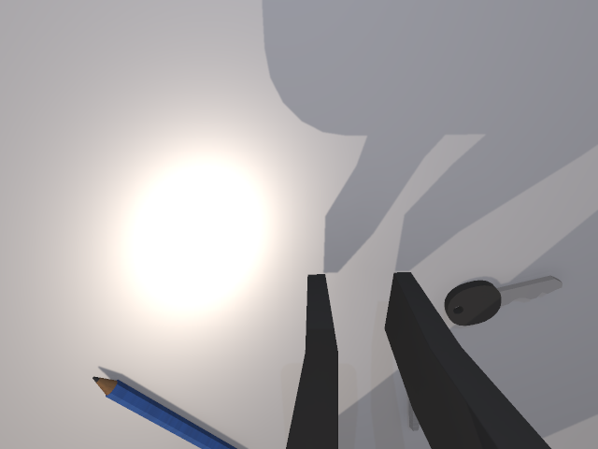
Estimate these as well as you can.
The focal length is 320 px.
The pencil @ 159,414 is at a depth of 15 cm.
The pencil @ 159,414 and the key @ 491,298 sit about 15 cm from each other.
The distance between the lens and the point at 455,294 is 12 cm.
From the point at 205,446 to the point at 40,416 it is 8 cm.
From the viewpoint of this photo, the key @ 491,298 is 12 cm away.
